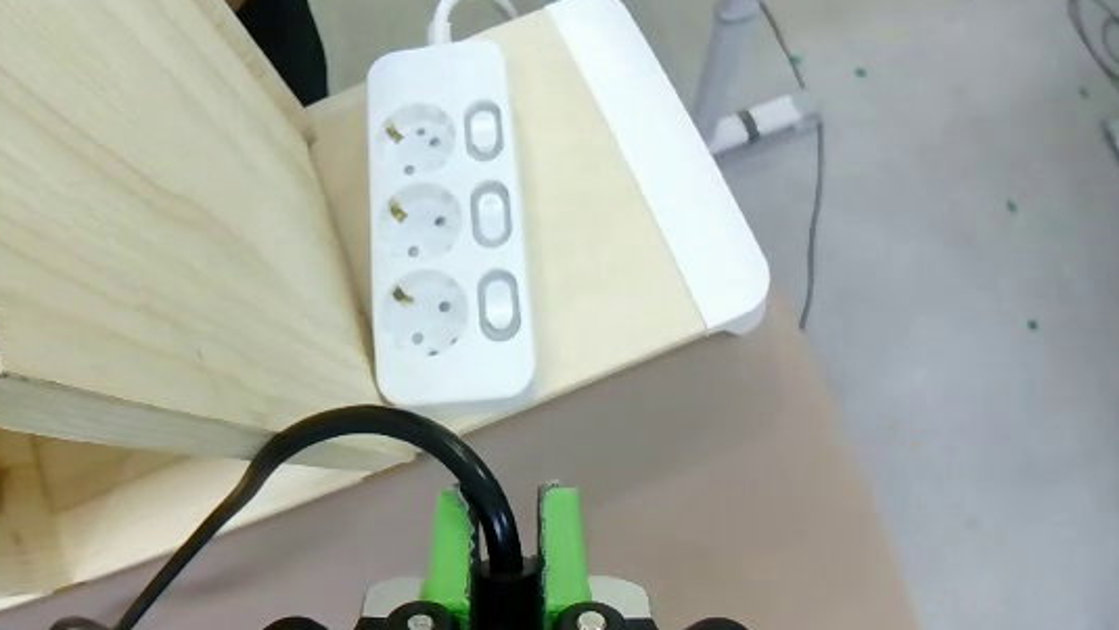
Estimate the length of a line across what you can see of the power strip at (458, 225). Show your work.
Physical span ≈ 7.0 cm
Edge pixels: (373, 232), (523, 220)
Apparent span = √((523 − 373)² + (232 − 220)²) = 150 px
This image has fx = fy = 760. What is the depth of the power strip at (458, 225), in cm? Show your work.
Depth = focal length × physical span / apparent span = 760 × 7.0 / 150 = 35.5 cm
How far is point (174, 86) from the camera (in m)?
0.205
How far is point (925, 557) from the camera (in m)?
1.173
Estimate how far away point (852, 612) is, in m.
0.356
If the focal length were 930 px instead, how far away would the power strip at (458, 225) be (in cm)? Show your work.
Depth = focal length × physical span / apparent span = 930 × 7.0 / 150 = 43.4 cm
